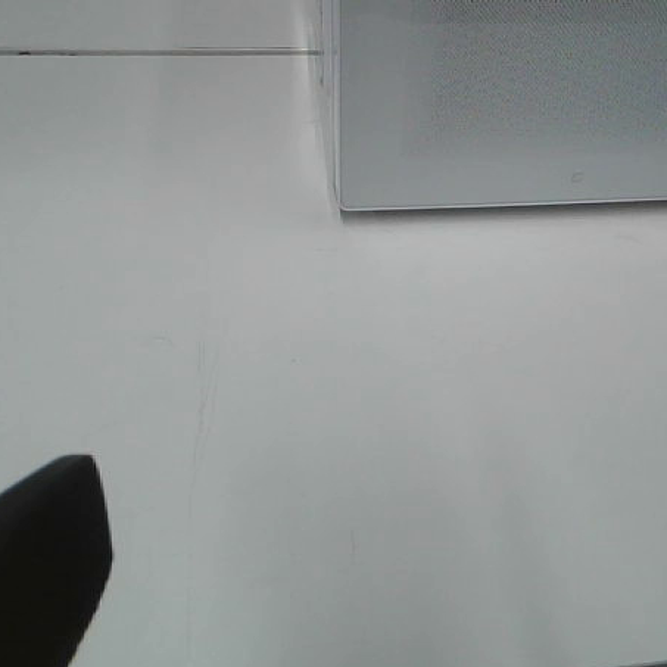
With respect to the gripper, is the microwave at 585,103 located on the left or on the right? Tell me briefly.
Right, that's it.
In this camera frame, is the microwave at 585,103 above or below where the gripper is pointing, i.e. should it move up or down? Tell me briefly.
Go up to aim at the microwave at 585,103.
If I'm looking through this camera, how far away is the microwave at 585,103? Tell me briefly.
Maybe 0.476 metres.
